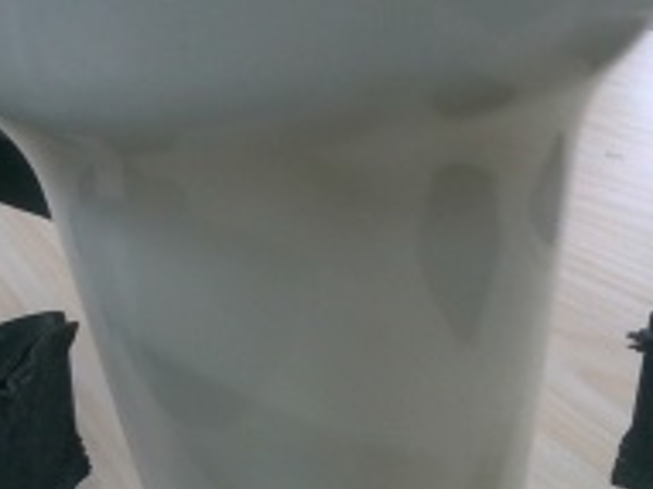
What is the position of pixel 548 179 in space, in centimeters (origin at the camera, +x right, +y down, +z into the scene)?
(2.7, -0.8, 9.4)

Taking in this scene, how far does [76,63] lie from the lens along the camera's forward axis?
0.07 metres

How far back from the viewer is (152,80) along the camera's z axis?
0.07 m

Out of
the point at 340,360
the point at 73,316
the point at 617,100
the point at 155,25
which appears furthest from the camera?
the point at 617,100

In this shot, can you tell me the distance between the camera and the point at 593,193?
0.36 meters

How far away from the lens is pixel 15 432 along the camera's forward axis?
0.07 meters

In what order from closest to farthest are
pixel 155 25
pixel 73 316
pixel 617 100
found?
pixel 155 25, pixel 73 316, pixel 617 100

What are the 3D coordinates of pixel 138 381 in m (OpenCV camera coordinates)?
(-0.025, 0.018, 0.095)

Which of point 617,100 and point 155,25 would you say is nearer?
point 155,25

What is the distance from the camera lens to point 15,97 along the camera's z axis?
2.96 inches

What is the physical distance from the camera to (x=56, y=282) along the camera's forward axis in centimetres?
31.3

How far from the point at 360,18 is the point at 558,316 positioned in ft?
0.76

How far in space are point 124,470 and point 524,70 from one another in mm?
187

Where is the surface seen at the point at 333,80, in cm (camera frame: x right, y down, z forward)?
(0.1, -1.5, 7.0)

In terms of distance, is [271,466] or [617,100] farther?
[617,100]

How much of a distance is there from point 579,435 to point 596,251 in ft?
0.36

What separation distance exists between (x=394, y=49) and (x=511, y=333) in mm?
50

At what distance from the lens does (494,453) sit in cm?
11.5

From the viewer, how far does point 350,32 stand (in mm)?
68

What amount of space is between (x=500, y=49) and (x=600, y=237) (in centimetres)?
27.2

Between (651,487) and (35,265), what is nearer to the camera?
(651,487)

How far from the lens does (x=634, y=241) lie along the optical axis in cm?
32.1
